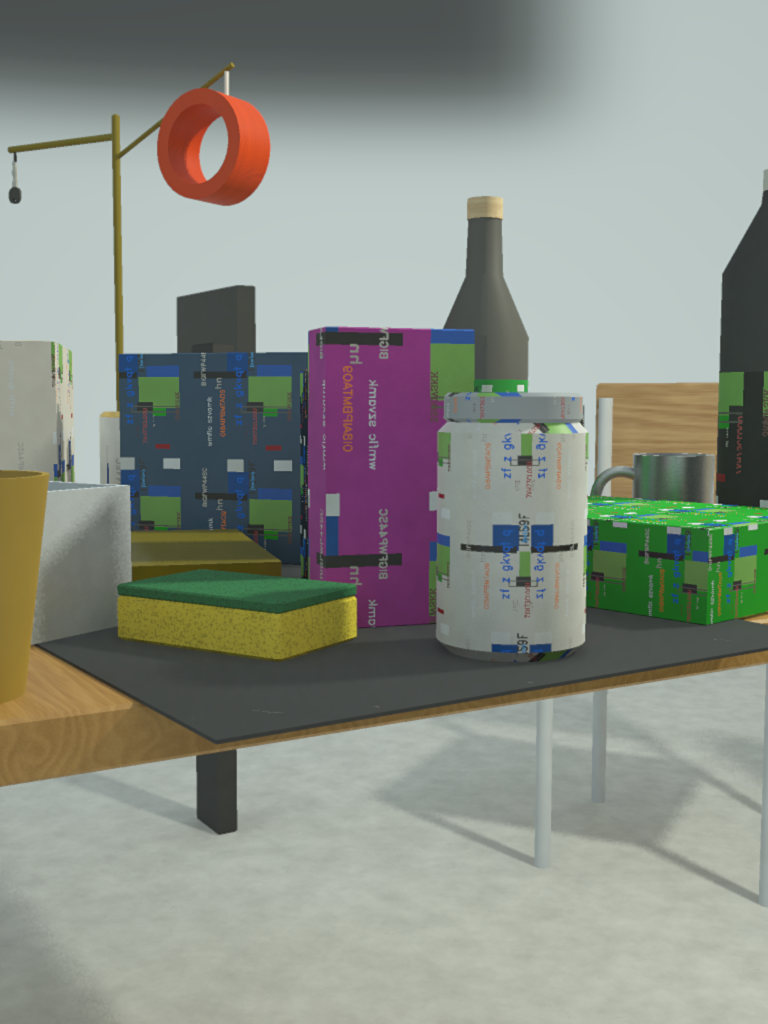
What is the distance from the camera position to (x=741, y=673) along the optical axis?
141.96 inches

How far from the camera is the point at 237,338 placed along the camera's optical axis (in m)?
3.901

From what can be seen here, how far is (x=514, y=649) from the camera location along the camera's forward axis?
23.24 inches

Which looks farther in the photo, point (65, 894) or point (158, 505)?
point (65, 894)

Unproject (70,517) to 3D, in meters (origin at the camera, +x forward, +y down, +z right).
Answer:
(0.655, 0.003, -0.172)

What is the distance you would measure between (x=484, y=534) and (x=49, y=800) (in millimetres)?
2070

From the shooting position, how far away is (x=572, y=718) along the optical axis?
308.5 centimetres

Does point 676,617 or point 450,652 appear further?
point 676,617

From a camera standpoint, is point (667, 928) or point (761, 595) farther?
point (667, 928)

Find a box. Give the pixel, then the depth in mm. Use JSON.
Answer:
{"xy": [380, 462], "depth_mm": 680}

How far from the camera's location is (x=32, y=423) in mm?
973

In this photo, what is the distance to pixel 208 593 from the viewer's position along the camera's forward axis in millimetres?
617

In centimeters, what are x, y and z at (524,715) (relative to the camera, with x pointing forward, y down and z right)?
(311.3, 53.0, 36.6)

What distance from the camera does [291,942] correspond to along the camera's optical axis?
1.799 meters

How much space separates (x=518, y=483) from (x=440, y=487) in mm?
47

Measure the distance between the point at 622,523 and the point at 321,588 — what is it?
20.8 cm

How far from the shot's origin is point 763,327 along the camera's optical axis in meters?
0.899

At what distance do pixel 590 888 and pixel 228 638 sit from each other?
156.4cm
